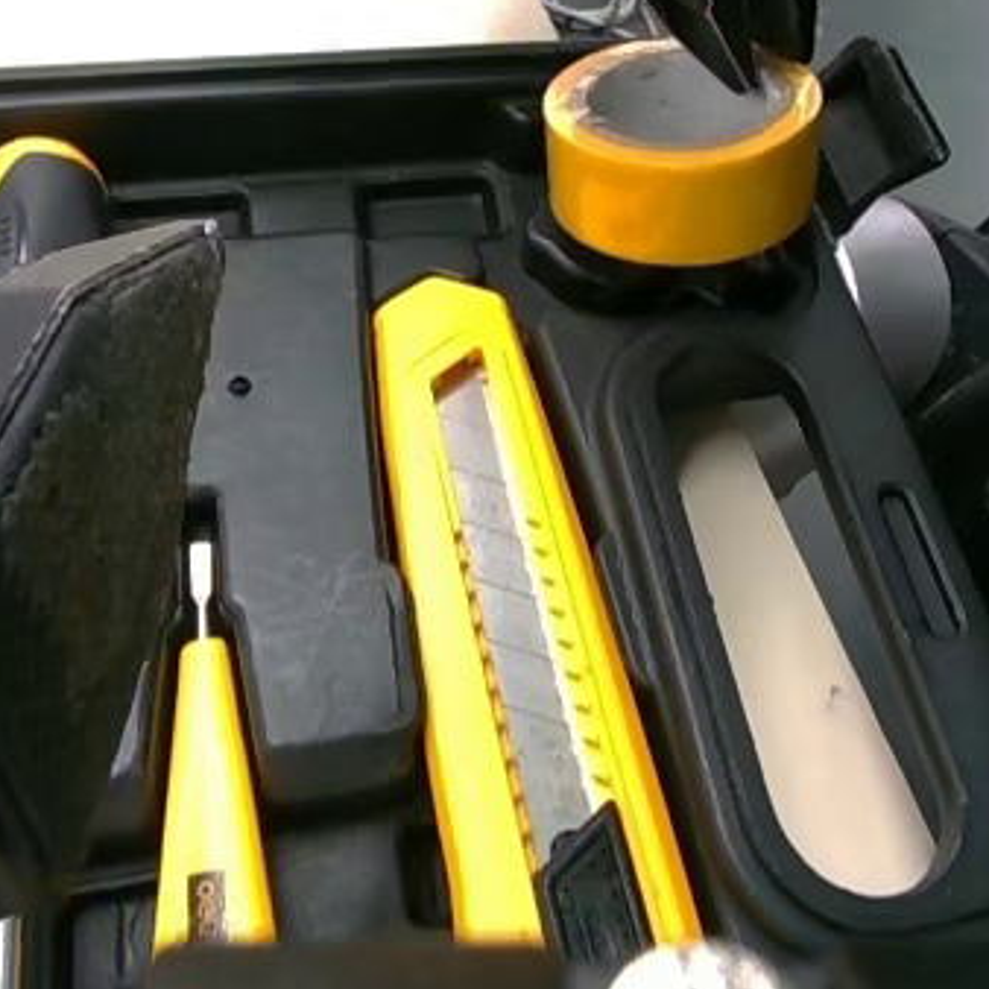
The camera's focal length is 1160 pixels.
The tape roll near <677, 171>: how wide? 5.0 centimeters
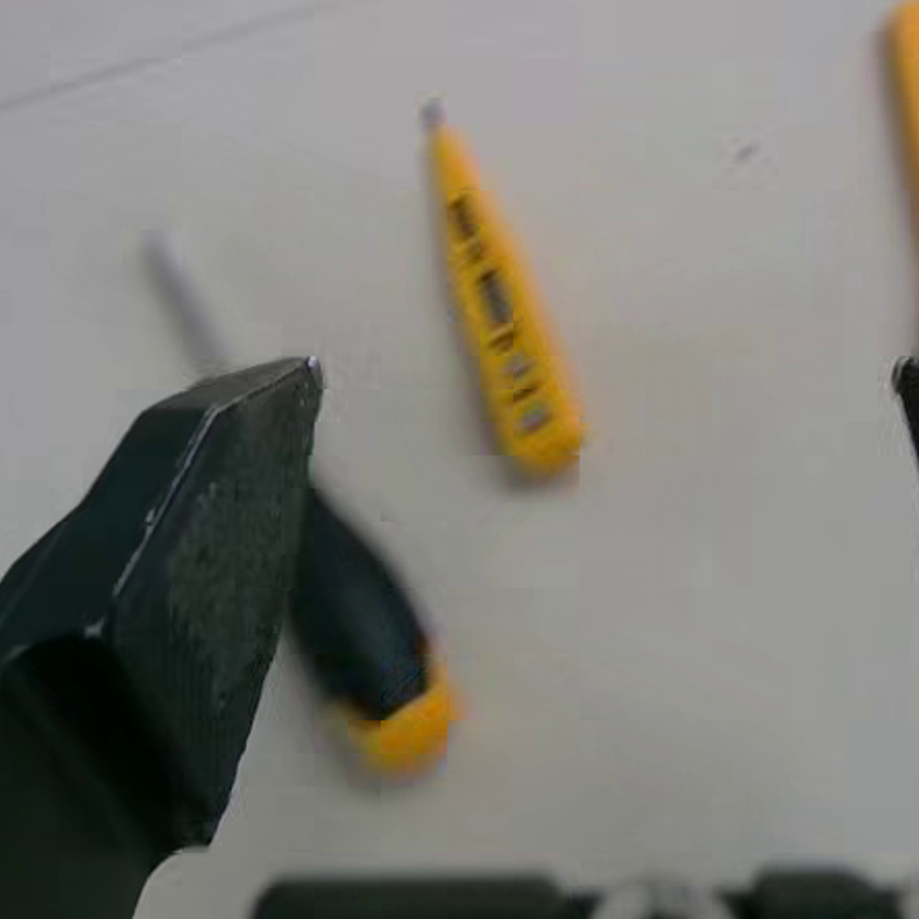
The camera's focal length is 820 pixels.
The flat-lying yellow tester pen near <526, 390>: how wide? 1.7 centimeters
